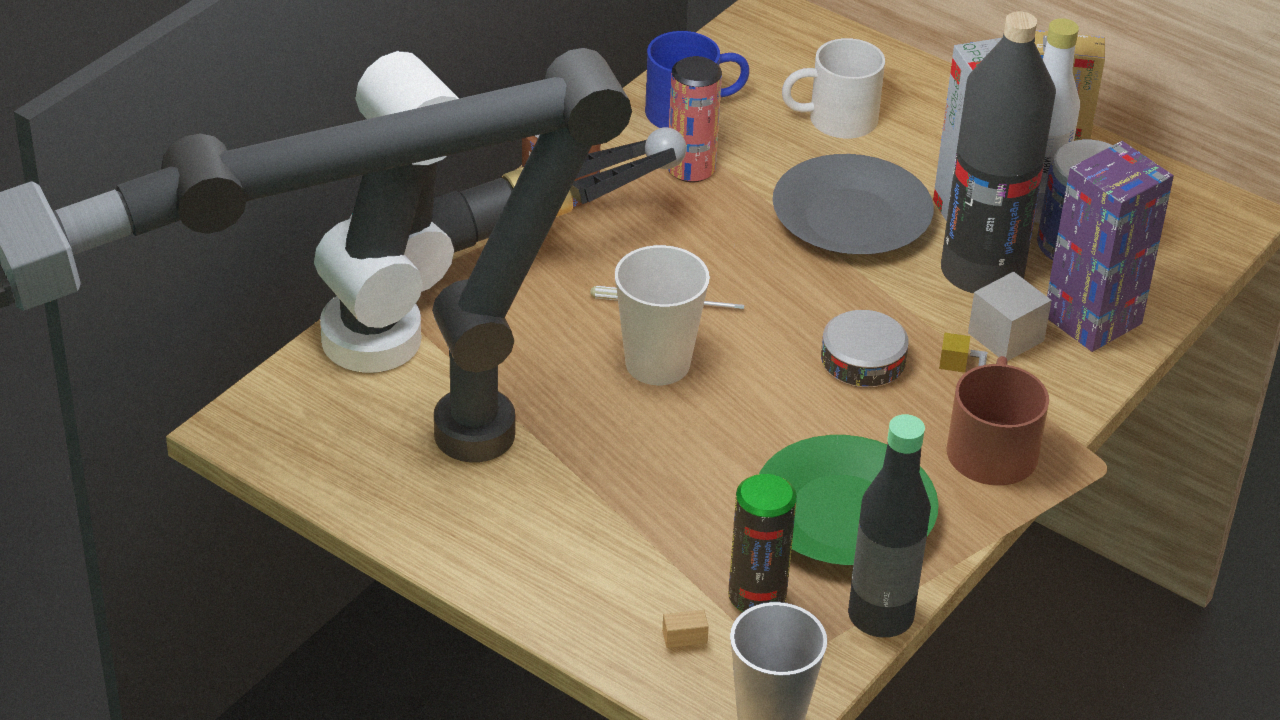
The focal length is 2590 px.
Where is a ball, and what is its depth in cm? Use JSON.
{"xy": [665, 143], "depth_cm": 264.8}
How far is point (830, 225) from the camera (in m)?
2.746
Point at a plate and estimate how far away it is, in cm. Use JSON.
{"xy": [853, 203], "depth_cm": 277.5}
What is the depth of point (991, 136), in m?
2.545
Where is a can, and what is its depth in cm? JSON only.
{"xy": [696, 115], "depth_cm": 273.5}
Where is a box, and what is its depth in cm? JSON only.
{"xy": [1107, 244], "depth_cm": 252.7}
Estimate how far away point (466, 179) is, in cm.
296.6
